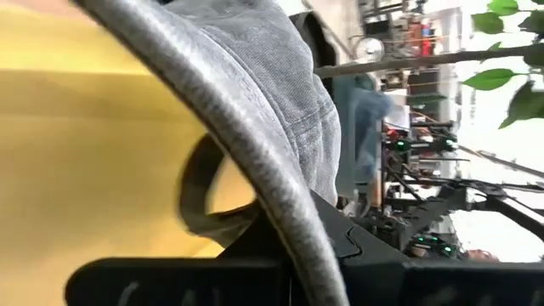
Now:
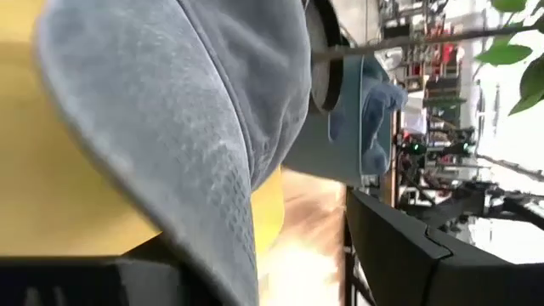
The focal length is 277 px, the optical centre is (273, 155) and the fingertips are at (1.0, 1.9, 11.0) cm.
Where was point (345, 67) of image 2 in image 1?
[334, 82]
